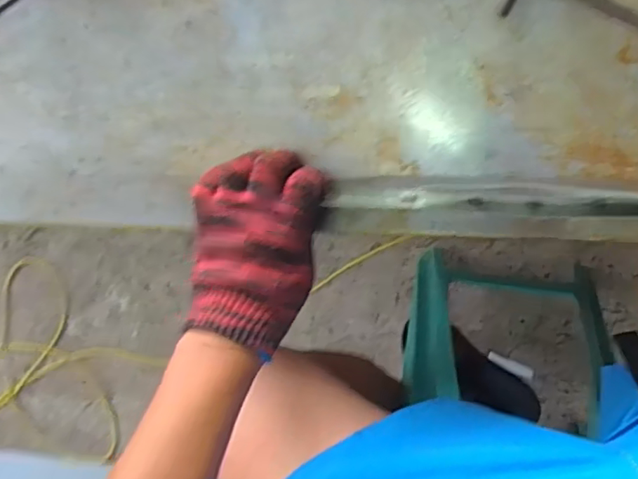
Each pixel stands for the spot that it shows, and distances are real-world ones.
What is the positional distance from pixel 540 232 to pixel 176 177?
303 mm

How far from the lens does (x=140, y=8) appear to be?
473 mm

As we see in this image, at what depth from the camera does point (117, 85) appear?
0.467 meters

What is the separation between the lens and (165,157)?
1.569 ft

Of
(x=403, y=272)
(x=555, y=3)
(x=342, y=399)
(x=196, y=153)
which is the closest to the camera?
(x=555, y=3)

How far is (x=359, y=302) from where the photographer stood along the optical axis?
1.262m

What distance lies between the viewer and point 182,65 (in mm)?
463

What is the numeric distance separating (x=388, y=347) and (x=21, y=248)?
0.917 meters

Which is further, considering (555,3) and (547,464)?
(547,464)

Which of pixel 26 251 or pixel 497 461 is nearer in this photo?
pixel 497 461

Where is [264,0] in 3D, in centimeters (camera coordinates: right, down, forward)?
(-4.2, -19.1, 43.5)

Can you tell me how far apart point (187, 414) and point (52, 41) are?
0.328 meters

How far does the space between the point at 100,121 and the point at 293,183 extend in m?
0.188

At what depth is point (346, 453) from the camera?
0.489 meters

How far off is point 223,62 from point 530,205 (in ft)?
0.888

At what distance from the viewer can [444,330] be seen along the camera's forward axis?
0.799m

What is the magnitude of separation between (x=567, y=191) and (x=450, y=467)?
0.811ft

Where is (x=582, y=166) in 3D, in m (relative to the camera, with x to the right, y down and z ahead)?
(0.198, -0.054, 0.385)

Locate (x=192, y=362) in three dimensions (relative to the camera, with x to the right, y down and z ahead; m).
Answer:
(-0.079, 0.078, 0.392)

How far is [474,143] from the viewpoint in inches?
16.16

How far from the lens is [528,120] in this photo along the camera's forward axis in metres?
0.391

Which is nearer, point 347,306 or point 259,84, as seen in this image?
point 259,84

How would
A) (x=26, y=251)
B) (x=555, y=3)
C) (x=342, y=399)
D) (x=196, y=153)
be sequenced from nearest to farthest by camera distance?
(x=555, y=3) < (x=196, y=153) < (x=342, y=399) < (x=26, y=251)
